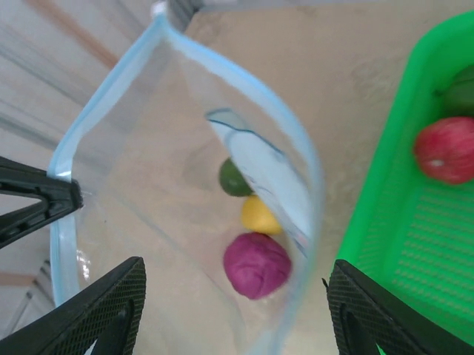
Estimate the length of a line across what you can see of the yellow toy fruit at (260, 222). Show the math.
Physical size ~ 5.2 cm
Endpoints: (244, 202), (270, 234)
Size in the image = sqrt((270 - 244)**2 + (234 - 202)**2) = 41 px
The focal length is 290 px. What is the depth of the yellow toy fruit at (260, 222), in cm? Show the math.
Depth = focal length * physical size / size in the image = 290 * 5.2 / 41 = 36.8 cm
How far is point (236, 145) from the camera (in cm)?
22.0
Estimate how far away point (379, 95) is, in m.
0.427
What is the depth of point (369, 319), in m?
0.070
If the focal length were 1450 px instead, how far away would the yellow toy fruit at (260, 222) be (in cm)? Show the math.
Depth = focal length * physical size / size in the image = 1450 * 5.2 / 41 = 183.9 cm
